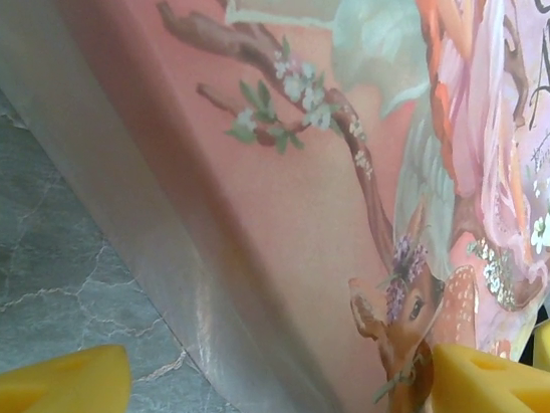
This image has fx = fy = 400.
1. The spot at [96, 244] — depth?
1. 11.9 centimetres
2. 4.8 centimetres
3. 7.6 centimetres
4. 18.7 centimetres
1
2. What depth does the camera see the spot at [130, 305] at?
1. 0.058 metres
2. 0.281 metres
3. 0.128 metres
3
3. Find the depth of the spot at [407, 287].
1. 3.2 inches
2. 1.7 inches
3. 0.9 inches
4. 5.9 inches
1
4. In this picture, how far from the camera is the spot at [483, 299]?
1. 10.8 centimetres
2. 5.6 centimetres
1
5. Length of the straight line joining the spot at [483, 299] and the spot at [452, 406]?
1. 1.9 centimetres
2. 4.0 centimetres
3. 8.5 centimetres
2
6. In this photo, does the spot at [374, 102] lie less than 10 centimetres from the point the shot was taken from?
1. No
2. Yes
2
